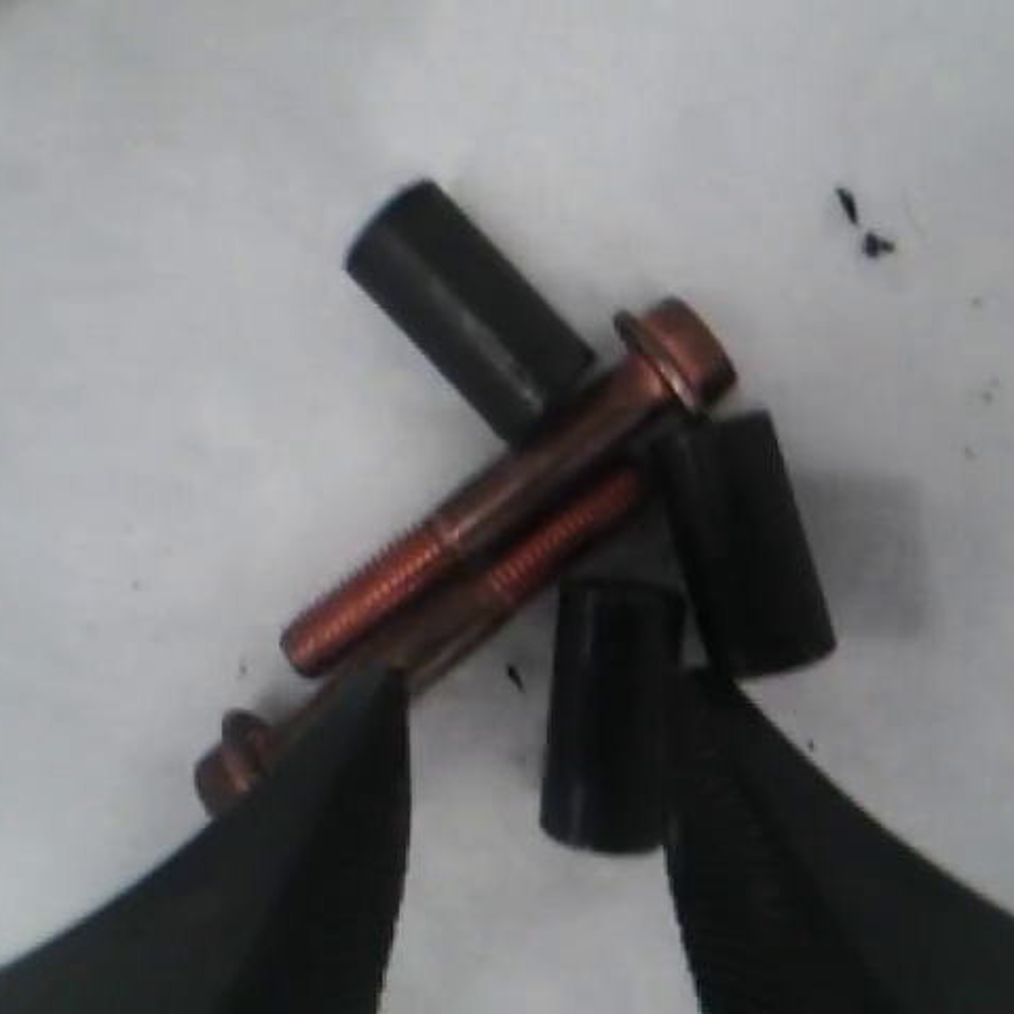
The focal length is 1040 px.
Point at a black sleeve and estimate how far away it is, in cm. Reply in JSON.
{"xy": [609, 719], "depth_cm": 14.0}
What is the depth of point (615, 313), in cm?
15.4
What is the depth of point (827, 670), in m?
0.15
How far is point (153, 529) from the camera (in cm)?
15.3
